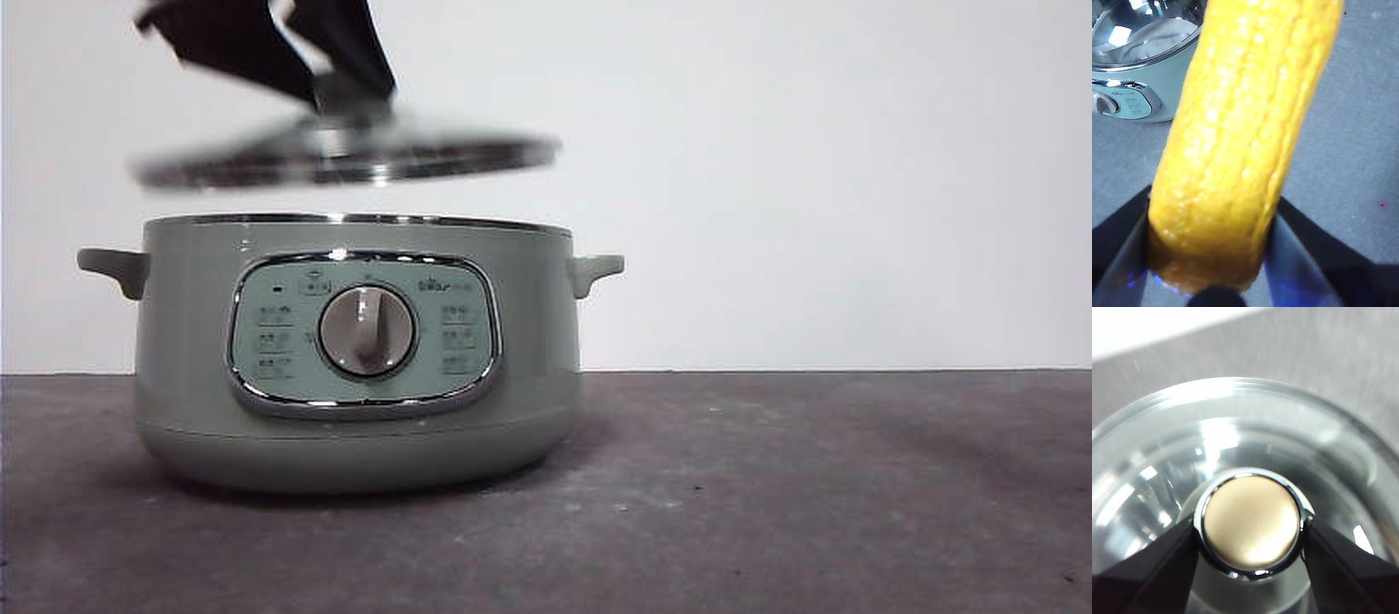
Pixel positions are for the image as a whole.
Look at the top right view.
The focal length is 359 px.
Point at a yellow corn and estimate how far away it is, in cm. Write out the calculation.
Location: (1257, 93)
Opposite edges: (1183, 87), (1302, 123)
Apparent size = √((1302 - 1183)² + (123 - 87)²) = 124 px
True size ≈ 3.5 cm
Distance from the camera = focal length · true size / apparent size = 359 · 3.5 / 124 = 10.1 cm
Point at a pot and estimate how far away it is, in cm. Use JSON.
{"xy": [1166, 97], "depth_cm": 41.4}
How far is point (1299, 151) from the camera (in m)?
0.438
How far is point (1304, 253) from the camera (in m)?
0.079
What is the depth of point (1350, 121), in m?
0.444
